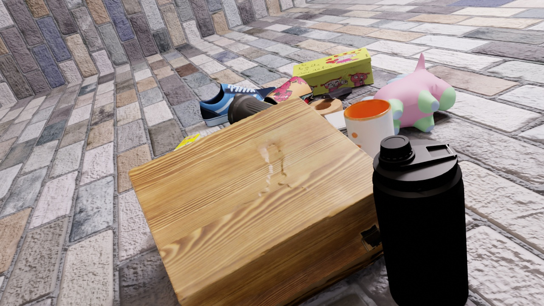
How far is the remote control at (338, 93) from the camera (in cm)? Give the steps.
Opposite edges: (322, 98), (352, 88)
True size across the line of sight ≈ 8.2 cm
Size in pixels = sqrt((352 - 322)^2 + (98 - 88)^2) = 32 px
Focal length ≈ 390 px
Depth = focal length * true size / size in pixels = 390 * 8.2 / 32 = 99.9 cm
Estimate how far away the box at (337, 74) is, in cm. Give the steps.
Opposite edges: (293, 76), (371, 60)
True size across the line of sight ≈ 22.9 cm
Size in pixels = sqrt((371 - 293)^2 + (76 - 60)^2) = 80 px
Depth = focal length * true size / size in pixels = 390 * 22.9 / 80 = 111.6 cm
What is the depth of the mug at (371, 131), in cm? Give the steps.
Opposite edges: (373, 98), (373, 158)
True size across the line of sight ≈ 10.8 cm
Size in pixels = 158 - 98 = 60 px
Depth = focal length * true size / size in pixels = 390 * 10.8 / 60 = 70.2 cm
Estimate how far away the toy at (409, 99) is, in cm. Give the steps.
Opposite edges: (394, 133), (450, 84)
True size across the line of sight ≈ 15.2 cm
Size in pixels = sqrt((450 - 394)^2 + (133 - 84)^2) = 74 px
Depth = focal length * true size / size in pixels = 390 * 15.2 / 74 = 80.1 cm
